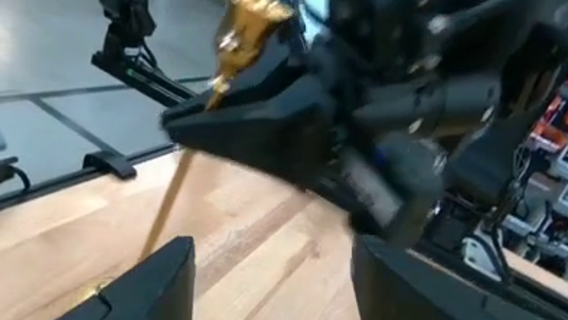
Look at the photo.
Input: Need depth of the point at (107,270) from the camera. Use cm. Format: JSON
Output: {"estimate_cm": 38.4}
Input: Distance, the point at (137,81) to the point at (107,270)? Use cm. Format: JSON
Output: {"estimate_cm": 48.4}
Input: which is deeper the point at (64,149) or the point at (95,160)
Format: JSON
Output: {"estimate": "point at (64,149)"}
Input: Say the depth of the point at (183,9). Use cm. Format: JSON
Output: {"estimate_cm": 519.0}
